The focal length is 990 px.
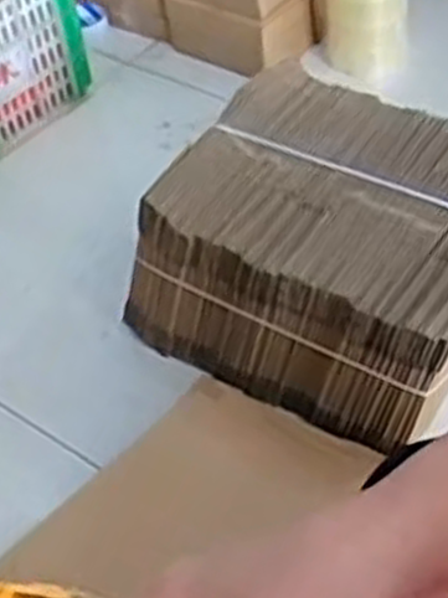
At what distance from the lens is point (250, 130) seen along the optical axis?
1.09 metres

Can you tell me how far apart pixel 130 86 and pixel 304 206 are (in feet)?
2.22

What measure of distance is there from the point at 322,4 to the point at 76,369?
0.70m

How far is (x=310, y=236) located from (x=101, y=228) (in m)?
0.49

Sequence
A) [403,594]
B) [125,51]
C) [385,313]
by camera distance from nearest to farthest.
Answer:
[403,594], [385,313], [125,51]

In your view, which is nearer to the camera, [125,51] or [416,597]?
[416,597]

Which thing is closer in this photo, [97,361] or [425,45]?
[97,361]

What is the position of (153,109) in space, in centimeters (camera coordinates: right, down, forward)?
(-11.2, -29.7, 156.0)

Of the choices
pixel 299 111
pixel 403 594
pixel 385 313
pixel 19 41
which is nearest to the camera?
pixel 403 594

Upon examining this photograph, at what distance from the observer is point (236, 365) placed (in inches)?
43.92

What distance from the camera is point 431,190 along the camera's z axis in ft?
3.30

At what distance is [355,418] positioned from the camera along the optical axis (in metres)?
1.05

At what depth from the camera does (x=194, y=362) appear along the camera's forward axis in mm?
1177

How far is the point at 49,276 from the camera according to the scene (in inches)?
52.90

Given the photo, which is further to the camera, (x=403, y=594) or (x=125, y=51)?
(x=125, y=51)

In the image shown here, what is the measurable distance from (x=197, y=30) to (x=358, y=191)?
0.71 m

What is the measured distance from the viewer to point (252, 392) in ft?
3.72

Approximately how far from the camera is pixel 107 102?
158.1 cm

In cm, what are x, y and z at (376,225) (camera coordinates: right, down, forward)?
(15.2, -7.3, 98.5)

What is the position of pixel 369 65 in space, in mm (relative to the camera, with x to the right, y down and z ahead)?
(230, -371, 1544)

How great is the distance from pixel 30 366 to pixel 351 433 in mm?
395

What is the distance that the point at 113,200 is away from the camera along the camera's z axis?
144.7cm

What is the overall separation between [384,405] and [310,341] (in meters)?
0.10
